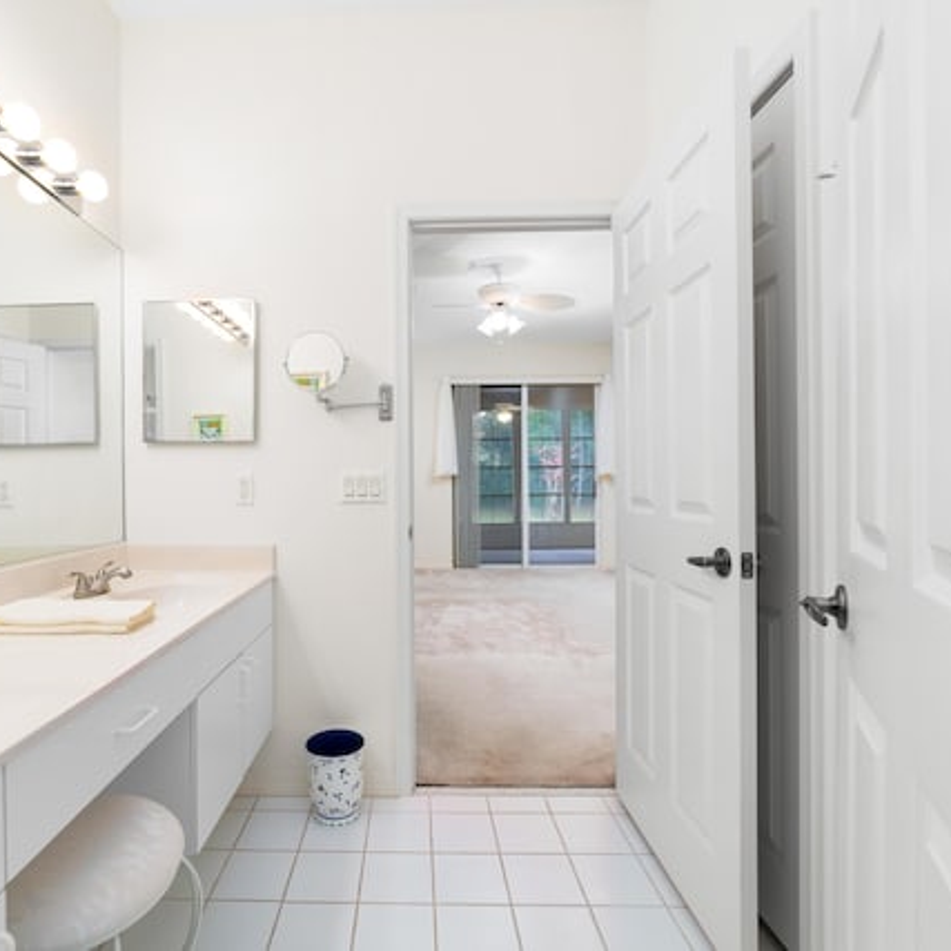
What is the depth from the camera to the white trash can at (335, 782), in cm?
182.4
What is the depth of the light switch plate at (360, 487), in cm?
197.1
